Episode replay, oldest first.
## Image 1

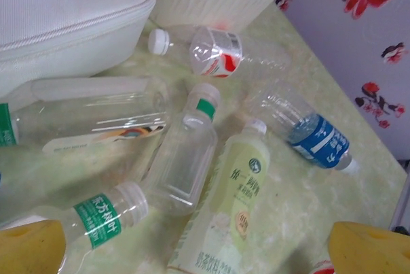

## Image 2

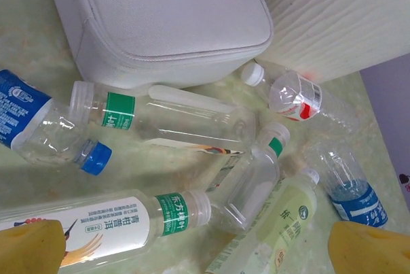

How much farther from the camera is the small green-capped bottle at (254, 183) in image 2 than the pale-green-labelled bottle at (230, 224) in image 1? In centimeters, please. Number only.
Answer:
5.9
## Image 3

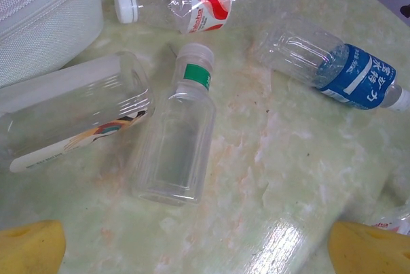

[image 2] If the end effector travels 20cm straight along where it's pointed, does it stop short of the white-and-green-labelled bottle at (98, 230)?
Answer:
No
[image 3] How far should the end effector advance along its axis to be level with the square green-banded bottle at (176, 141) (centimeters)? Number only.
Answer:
16.6
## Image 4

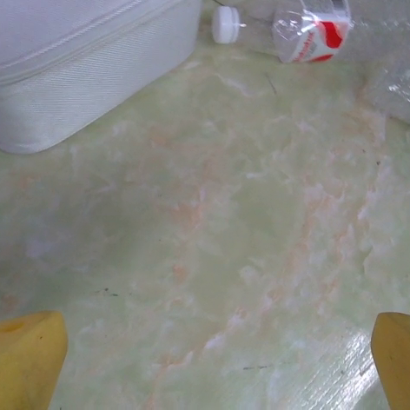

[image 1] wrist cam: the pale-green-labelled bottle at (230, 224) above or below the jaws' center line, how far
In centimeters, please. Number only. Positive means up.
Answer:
-13.2
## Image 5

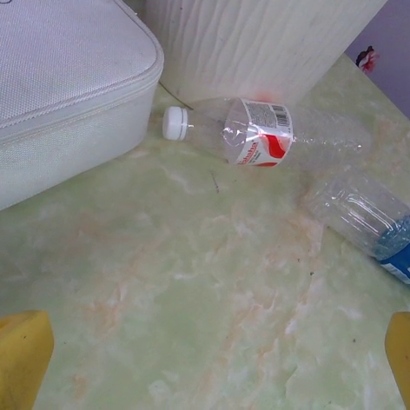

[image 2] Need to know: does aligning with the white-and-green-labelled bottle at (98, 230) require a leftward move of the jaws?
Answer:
Yes
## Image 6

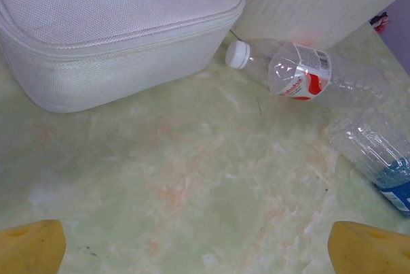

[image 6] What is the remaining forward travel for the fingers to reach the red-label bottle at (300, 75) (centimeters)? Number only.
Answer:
24.2
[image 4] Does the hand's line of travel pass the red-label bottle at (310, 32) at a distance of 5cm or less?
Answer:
No
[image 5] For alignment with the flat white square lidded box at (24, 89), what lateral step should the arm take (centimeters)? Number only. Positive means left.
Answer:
13.1
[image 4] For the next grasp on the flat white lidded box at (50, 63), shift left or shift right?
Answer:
left
